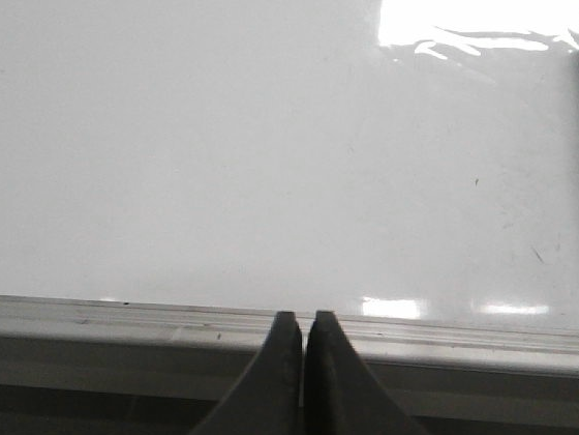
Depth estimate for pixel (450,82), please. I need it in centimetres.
Roughly 26.1 cm.
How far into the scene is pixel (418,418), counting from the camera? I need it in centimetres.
Roughly 28.2 cm.
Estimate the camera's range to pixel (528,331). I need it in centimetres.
Roughly 23.9 cm.
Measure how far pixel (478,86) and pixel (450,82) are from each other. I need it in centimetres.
Roughly 1.4 cm.
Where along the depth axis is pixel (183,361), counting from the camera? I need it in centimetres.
Roughly 25.4 cm.
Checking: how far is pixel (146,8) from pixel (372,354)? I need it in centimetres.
Roughly 21.8 cm.
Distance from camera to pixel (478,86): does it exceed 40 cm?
No.
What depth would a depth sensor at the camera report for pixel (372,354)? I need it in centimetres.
Roughly 23.9 cm.
